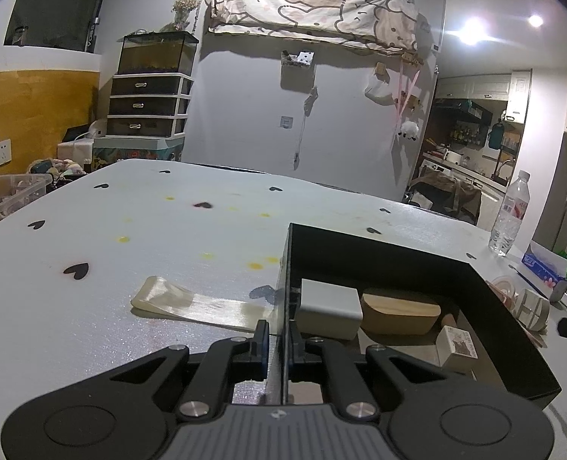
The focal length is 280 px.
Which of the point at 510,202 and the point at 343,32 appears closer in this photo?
the point at 510,202

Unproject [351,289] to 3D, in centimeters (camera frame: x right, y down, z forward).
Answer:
(6.0, 5.1, 23.8)

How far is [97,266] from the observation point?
241 millimetres

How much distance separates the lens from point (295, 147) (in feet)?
4.33

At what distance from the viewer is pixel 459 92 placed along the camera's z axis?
2.50 meters

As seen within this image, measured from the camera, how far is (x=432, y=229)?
1.931 ft

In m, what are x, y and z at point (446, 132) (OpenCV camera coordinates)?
(2.174, -1.369, 3.189)

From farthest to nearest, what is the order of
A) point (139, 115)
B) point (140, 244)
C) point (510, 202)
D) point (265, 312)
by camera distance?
point (139, 115) → point (510, 202) → point (140, 244) → point (265, 312)

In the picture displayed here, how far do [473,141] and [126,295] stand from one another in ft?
12.16

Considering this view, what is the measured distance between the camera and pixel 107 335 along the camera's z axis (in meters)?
0.17

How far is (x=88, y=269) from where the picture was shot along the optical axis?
0.23 meters

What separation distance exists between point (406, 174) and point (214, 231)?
125.7cm

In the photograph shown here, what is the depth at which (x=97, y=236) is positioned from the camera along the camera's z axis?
0.29 m

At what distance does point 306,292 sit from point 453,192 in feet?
4.51

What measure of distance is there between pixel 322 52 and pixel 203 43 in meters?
0.56

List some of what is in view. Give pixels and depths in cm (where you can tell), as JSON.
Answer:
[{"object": "white table", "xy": [146, 232], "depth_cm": 32.6}, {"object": "translucent flat strip", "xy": [199, 303], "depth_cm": 22.4}, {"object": "grey-white block", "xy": [329, 311], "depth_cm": 20.7}, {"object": "small printed carton", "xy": [459, 348], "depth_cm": 19.4}, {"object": "black open box", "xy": [384, 262], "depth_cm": 25.5}, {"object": "clear plastic bin", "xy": [3, 198]}]

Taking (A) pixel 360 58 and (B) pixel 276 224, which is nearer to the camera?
(B) pixel 276 224

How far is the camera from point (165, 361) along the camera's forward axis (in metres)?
0.08
